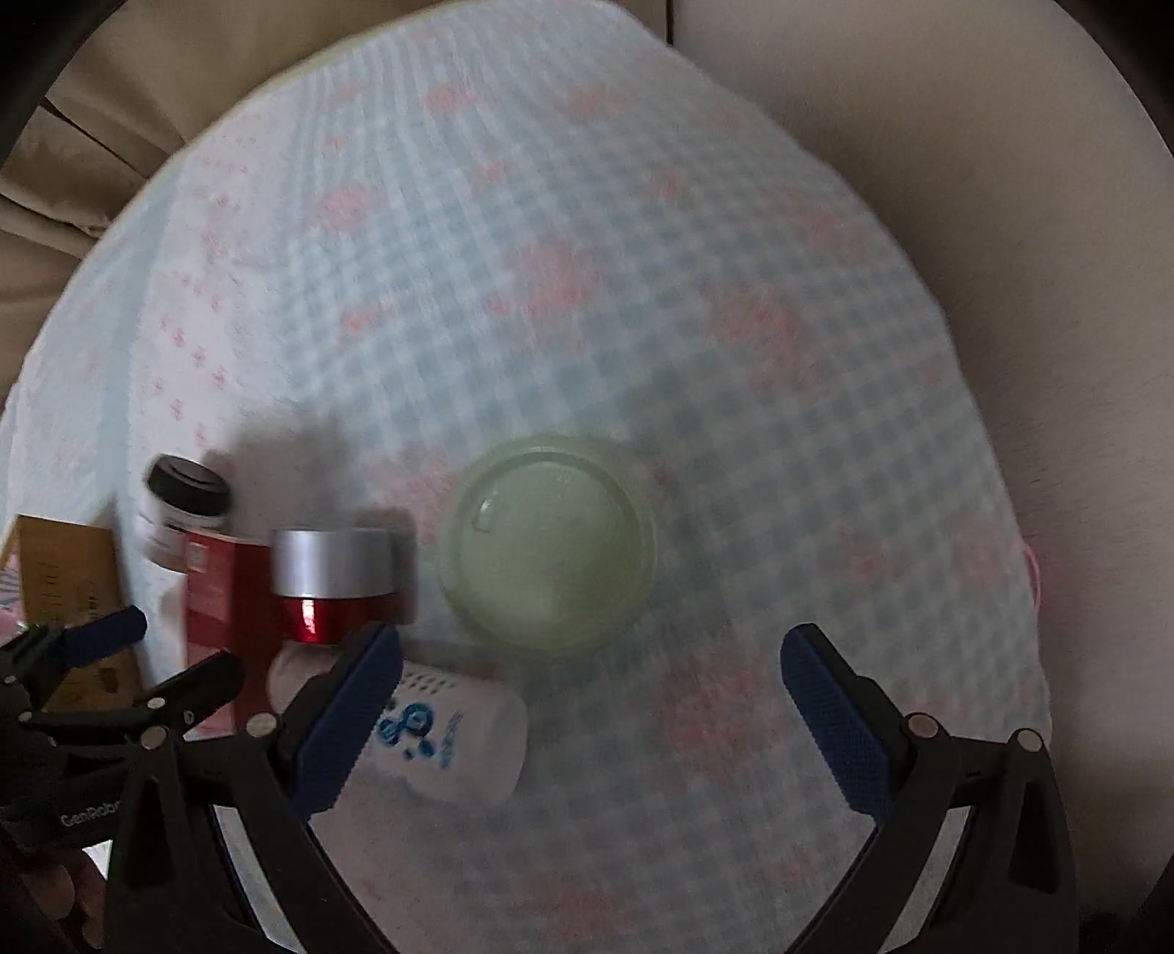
- Edge to edge, how wide is the pale green lid at <548, 538>?
[a] 2 inches
[b] 3 inches
[c] 1 inch
- b
